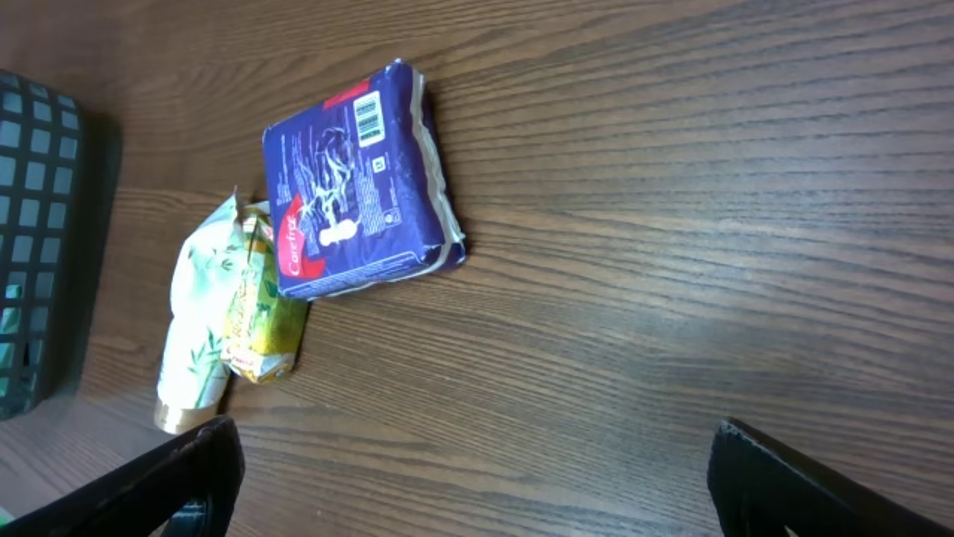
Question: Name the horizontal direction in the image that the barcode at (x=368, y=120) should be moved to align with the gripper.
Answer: right

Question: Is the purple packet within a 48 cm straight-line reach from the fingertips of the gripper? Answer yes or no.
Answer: Yes.

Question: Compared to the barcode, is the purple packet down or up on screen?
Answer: down

